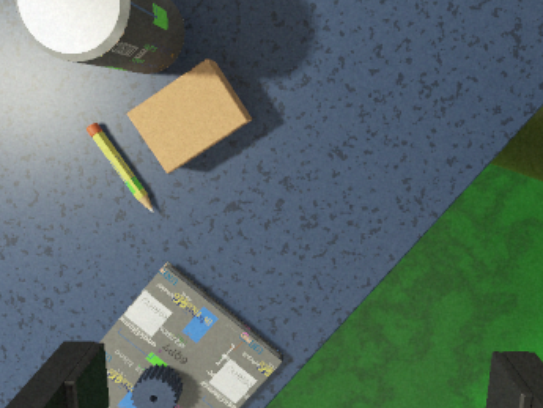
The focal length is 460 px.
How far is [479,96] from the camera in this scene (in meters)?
0.359

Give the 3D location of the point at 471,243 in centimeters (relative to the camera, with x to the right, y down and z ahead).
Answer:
(51.0, 10.0, 116.2)

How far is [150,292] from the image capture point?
0.407 metres

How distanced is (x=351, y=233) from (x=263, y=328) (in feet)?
0.383

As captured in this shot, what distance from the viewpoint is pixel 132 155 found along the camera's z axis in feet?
1.294

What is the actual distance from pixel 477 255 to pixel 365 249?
2.943 feet

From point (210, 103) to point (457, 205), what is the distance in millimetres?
952

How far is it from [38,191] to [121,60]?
17.8cm

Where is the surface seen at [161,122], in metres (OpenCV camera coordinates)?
(-0.084, -0.063, 0.353)

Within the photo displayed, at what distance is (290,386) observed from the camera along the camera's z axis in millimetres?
1291

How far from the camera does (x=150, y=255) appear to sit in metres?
0.413

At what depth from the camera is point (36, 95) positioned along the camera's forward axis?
39.0 centimetres

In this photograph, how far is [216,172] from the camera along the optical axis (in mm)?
391

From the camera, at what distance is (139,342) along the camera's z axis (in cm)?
41.9
